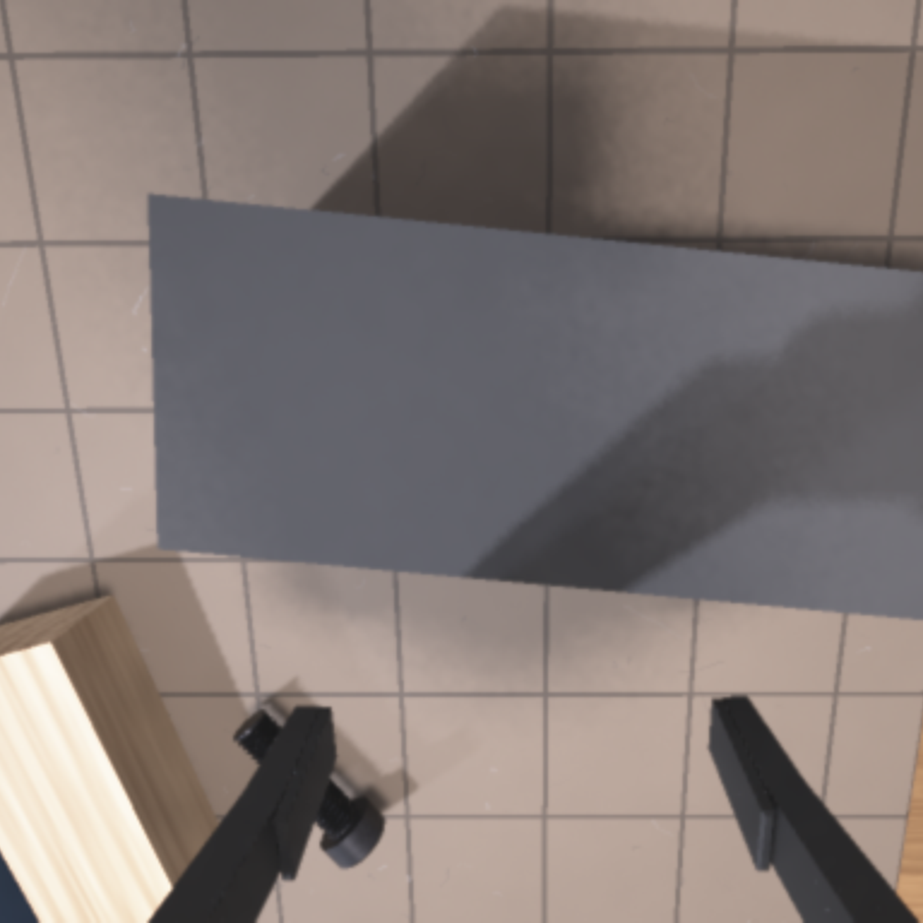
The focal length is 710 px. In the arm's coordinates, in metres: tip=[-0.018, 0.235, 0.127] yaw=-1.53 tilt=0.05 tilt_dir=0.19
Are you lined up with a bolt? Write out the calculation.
Bolt: at (337, 811)
Going straight down, the gripper lands at: (520, 615)
Error right in the picture ≈ -0.047 m
Error up in the picture ≈ -0.047 m
Picture right, in the arm's axes = (cos(yaw), sin(yaw)) = (cos(-1.53), sin(-1.53)) = (0.041, -0.999)
Picture up, in the arm's axes = (-sin(yaw), cos(yaw)) = (0.999, 0.041)
Move = error right · picture right + error up · picture up = -0.047 · (0.041, -0.999) + (-0.047) · (0.999, 0.041) = (-0.049, 0.045) m
Goal = tip + move = (-0.018, 0.235) + (-0.049, 0.045) = (-0.067, 0.280) m
Length of the move = √((-0.049)² + 0.045²) = 0.067 m
Lined up (within 0.02 m)? 0.067 ≥ 0.02, so no
